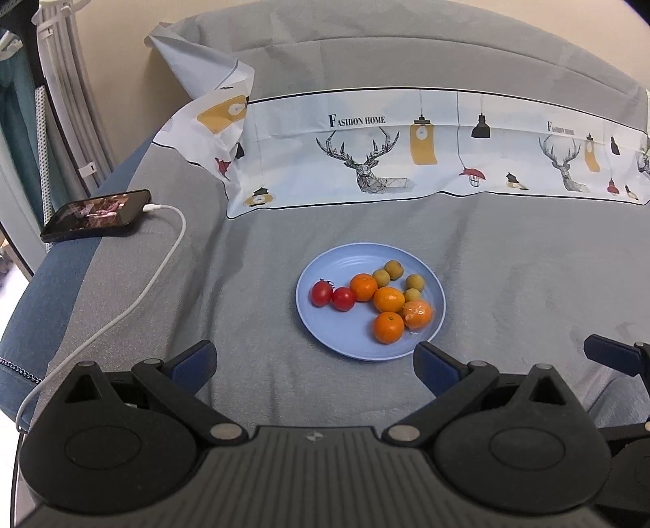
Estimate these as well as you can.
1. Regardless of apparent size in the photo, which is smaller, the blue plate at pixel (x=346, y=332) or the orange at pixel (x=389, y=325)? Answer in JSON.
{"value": "orange"}
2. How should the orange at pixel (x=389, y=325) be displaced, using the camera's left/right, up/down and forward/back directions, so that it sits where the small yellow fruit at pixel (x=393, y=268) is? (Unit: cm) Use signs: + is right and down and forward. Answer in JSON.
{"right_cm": 2.4, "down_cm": -6.9, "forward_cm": 7.5}
